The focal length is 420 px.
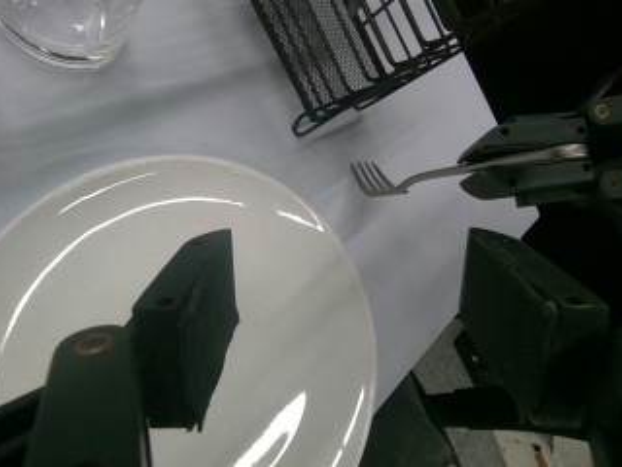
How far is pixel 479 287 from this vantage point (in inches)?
3.54

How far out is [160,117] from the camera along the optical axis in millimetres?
225

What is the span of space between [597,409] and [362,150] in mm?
263

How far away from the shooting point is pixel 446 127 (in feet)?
1.259

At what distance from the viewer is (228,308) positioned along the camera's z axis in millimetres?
93

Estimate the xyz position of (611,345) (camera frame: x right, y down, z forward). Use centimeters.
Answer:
(4.6, 1.7, 6.4)

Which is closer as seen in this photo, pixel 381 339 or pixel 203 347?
pixel 203 347

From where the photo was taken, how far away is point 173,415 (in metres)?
0.069

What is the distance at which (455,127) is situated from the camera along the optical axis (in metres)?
0.394

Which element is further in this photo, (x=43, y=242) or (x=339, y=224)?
(x=339, y=224)

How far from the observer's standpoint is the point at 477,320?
9.1cm

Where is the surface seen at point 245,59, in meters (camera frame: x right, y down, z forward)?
(-0.041, -0.110, 0.265)

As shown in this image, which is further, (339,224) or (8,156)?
(339,224)

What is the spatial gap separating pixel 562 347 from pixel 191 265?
66 millimetres

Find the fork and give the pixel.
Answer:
[440,174]

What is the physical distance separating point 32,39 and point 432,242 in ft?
0.948

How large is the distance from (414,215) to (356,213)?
63 mm

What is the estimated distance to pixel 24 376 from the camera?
16.2 centimetres
